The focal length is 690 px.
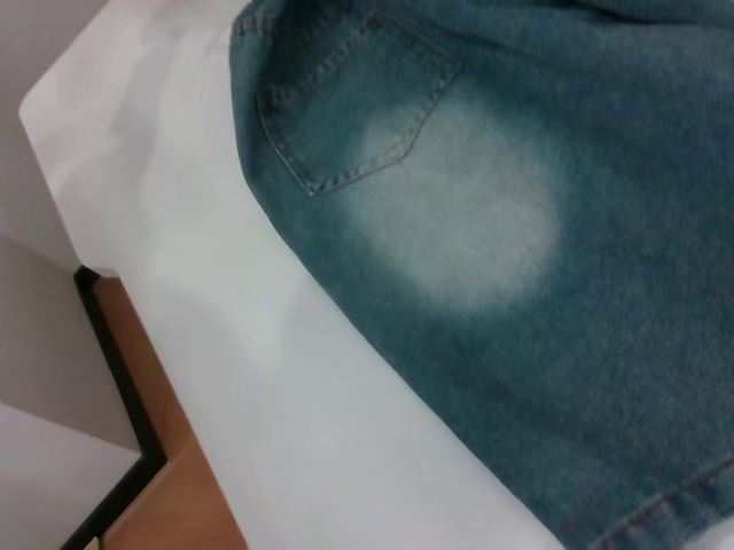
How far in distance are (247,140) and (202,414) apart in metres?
0.175

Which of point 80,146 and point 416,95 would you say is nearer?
point 416,95

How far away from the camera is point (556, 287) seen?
0.301 metres

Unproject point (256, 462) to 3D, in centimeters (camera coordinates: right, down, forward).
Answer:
(-6.0, 9.4, 35.1)

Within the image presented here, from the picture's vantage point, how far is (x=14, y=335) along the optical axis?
1.459m

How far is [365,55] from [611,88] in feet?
0.616

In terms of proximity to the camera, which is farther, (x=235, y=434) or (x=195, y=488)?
(x=195, y=488)

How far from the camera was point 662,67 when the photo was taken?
0.319 metres

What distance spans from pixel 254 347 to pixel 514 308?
0.519ft

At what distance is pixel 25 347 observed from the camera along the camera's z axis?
145.4 centimetres

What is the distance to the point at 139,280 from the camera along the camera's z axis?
499 millimetres

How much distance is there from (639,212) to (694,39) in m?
0.088

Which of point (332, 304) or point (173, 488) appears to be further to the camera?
point (173, 488)

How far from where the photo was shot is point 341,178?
1.370ft

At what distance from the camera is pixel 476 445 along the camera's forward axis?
0.285 m

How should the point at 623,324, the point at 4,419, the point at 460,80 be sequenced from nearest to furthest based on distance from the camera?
1. the point at 623,324
2. the point at 460,80
3. the point at 4,419

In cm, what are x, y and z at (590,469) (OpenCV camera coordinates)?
(7.8, 7.0, 25.4)

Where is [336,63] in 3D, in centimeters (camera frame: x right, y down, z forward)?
(-2.6, -14.7, 47.9)

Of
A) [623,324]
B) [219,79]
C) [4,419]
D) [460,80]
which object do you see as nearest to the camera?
[623,324]

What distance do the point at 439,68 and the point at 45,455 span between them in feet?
4.068

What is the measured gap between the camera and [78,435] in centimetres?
137.2

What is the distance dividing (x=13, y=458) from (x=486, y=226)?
1.264m

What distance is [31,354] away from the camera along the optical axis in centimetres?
145.6
